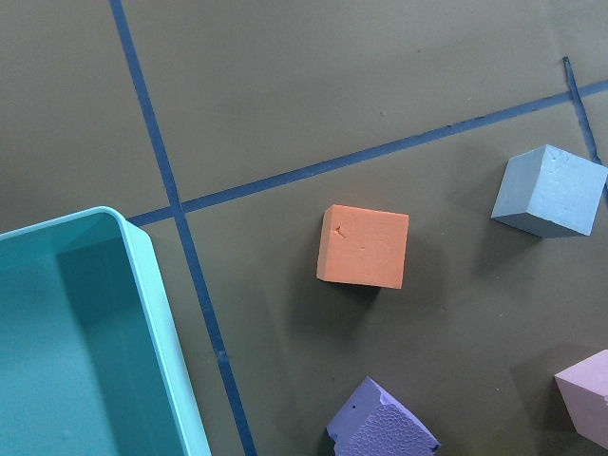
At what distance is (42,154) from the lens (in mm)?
383

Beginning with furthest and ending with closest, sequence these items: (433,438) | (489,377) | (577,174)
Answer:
(489,377) → (577,174) → (433,438)

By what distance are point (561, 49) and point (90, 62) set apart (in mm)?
451

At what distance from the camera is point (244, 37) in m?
0.407

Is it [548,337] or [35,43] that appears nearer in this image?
[35,43]

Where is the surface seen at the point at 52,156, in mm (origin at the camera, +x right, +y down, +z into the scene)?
(-219, -65, 384)

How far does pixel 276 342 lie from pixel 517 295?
9.12 inches

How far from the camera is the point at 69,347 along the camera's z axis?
0.375 meters

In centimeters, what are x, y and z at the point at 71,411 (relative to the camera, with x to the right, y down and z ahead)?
(-19.6, 15.3, 37.2)

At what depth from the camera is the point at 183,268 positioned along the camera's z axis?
0.390m

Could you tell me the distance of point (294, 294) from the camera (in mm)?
399

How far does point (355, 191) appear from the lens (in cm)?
41.0

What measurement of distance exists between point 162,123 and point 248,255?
14.1cm

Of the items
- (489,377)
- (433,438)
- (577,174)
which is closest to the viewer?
(433,438)

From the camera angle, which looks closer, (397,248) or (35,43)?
(397,248)

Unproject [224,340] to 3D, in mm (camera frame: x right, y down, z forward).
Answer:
(-70, 97, 390)

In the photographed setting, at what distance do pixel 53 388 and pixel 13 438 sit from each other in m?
0.051

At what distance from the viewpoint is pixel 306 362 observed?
0.397m

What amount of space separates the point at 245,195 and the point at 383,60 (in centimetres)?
18.4

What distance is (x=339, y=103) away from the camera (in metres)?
0.413

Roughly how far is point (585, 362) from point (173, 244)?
0.401 meters

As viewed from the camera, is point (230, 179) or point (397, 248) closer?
point (397, 248)

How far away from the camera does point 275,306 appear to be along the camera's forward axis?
39.7 cm
